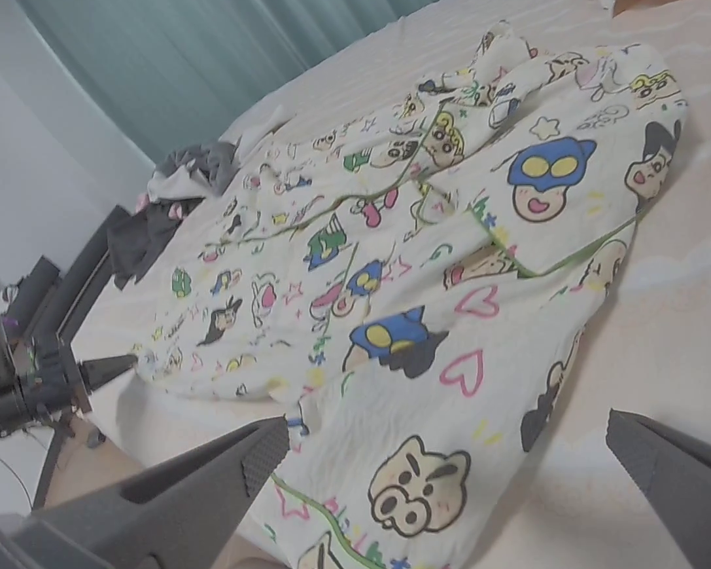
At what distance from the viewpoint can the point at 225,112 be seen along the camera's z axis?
79.15 inches

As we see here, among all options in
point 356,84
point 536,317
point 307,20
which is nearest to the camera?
point 536,317

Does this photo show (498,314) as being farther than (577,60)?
No

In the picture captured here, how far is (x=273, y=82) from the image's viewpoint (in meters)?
1.743

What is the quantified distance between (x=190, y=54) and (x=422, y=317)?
2286mm

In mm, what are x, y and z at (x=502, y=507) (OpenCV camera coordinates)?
(55, 93, 116)

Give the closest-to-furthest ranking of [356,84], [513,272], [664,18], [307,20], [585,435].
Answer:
[585,435]
[513,272]
[664,18]
[356,84]
[307,20]

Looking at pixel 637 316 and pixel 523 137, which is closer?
pixel 637 316

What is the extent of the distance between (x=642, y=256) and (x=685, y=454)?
0.375ft

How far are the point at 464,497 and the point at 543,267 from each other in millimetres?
111

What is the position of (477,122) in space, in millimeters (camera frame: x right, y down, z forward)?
(98, -136, 251)

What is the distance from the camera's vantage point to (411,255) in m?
0.213

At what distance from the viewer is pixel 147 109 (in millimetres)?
2116

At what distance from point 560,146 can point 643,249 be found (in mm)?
70

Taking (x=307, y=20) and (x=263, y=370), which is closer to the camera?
(x=263, y=370)

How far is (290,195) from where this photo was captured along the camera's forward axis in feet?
1.422

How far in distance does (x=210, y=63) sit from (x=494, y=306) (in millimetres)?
2233

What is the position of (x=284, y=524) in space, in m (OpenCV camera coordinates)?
(-0.045, 0.131, 0.169)

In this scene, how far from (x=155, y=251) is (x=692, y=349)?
91.4 centimetres

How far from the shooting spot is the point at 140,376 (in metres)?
0.427

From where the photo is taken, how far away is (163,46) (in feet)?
5.538

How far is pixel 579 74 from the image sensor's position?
0.631 feet

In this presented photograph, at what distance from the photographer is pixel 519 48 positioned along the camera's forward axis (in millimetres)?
251
